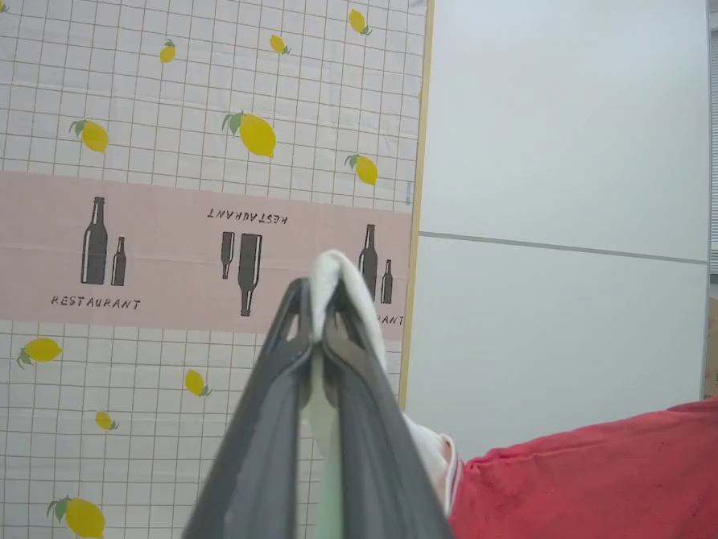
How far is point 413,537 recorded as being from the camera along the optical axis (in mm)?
52

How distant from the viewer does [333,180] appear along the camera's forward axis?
888 mm

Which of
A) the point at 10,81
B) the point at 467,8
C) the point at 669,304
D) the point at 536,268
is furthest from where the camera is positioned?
the point at 669,304

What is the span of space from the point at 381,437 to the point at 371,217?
34.19 inches

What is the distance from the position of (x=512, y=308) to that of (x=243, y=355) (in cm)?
81.3

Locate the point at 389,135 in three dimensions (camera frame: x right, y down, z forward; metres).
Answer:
(0.071, -0.315, 0.931)

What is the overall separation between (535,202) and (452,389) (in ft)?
1.956

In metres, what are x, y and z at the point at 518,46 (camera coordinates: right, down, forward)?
(0.449, -0.634, 1.155)

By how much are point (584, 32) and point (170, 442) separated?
1573 millimetres

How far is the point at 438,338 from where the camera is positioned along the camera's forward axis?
3.826 feet

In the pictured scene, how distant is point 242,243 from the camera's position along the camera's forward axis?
82.4 centimetres

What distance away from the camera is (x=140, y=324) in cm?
76.0

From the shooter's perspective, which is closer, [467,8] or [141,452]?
[141,452]

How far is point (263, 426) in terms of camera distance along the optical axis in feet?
0.207

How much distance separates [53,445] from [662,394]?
176.7cm

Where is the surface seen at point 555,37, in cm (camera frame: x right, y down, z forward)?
(56.7, -67.5, 119.1)

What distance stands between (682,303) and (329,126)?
4.394ft

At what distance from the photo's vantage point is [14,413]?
68.7 cm

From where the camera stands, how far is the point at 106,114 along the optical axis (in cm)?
72.8

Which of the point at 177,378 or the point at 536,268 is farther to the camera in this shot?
the point at 536,268

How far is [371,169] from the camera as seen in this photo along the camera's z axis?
91.7cm

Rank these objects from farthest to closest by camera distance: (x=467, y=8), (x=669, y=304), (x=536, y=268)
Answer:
1. (x=669, y=304)
2. (x=536, y=268)
3. (x=467, y=8)

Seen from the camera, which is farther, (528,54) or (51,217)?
(528,54)
